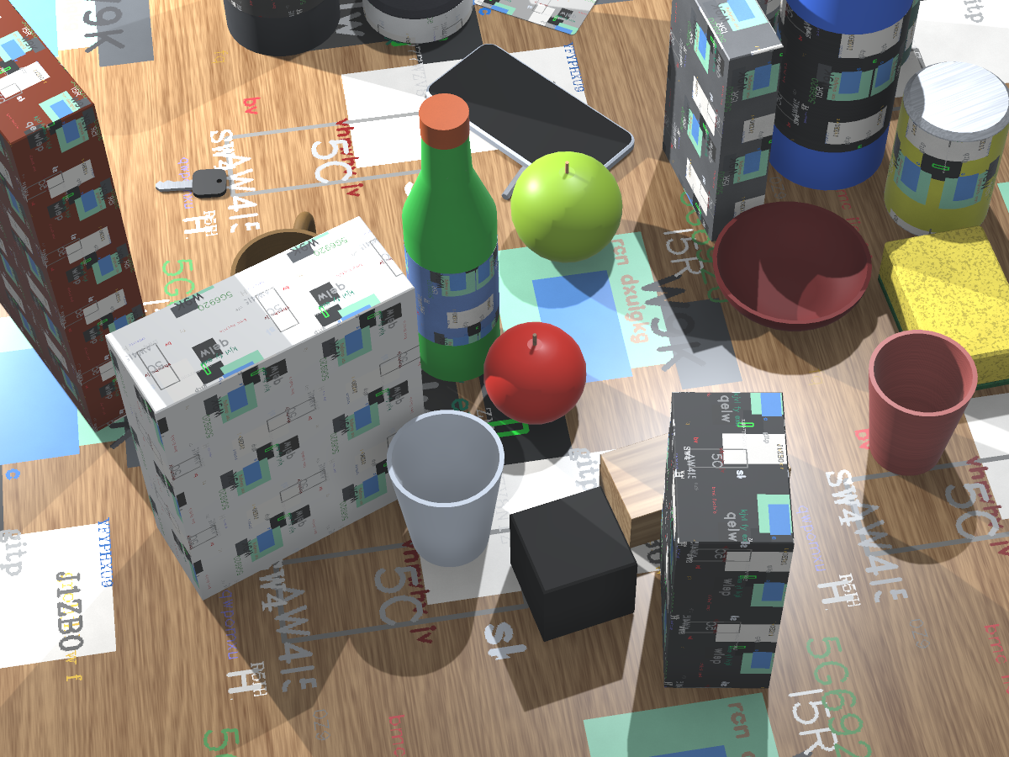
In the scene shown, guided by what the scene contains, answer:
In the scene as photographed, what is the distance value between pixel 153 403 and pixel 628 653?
1.114 feet

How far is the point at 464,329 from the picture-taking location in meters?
1.392

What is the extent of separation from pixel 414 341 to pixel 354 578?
0.573 feet

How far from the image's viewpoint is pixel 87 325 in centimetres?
133.6

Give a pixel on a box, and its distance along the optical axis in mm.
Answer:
(272, 403), 1229 mm

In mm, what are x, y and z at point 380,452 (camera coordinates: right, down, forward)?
(-77, 46, 1330)

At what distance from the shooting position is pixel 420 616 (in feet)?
4.364

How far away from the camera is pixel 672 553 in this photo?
1.217 m

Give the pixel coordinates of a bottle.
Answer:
(451, 246)

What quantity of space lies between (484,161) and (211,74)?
0.743 feet

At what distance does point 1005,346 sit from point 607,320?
0.267m

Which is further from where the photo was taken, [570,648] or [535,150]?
[535,150]

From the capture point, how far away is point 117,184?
1.547 meters

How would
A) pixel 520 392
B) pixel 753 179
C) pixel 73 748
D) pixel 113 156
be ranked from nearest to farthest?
pixel 73 748
pixel 520 392
pixel 753 179
pixel 113 156

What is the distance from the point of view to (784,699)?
1.292 m

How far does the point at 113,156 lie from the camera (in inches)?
61.56

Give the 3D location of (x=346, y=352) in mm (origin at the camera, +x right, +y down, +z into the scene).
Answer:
(-91, -15, 1234)

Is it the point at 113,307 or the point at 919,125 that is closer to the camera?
the point at 113,307

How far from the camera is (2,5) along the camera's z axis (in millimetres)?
1255
